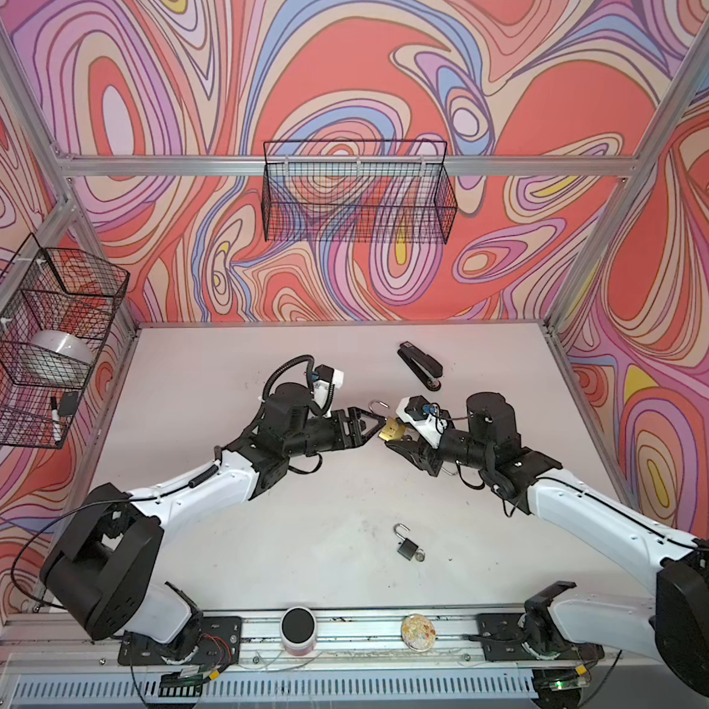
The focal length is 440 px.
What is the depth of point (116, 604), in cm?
43.3
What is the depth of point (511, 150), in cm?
94.3
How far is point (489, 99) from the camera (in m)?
0.871
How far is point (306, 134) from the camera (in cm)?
91.0
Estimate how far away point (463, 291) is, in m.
1.211
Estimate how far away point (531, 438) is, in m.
1.013
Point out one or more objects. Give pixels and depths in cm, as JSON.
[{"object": "white tape roll", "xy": [63, 357], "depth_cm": 70.8}, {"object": "black stapler", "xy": [429, 370], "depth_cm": 108.4}]
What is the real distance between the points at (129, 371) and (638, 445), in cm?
119.9
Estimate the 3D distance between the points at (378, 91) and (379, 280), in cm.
44.8
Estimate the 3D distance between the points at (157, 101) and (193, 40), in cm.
13.1
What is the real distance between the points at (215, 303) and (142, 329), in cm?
22.4
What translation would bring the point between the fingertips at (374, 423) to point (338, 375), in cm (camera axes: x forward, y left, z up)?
-2.6, 6.7, 8.7
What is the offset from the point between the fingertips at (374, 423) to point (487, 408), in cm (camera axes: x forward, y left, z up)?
-14.9, -14.9, 4.1
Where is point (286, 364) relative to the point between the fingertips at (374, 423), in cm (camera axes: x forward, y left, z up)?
-16.9, 14.6, 10.6
